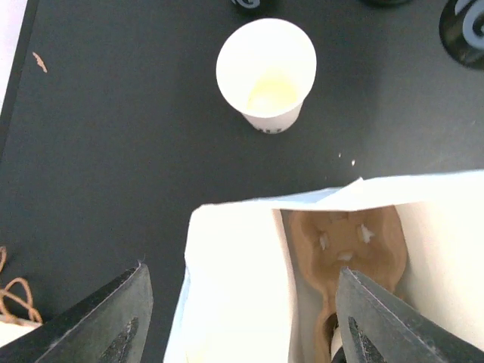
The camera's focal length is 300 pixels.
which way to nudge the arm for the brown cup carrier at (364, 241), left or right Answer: right
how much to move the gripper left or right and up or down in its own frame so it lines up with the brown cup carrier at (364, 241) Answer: right 0.134 meters, down 0.133 meters
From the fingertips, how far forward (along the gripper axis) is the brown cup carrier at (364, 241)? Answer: 0.203 meters
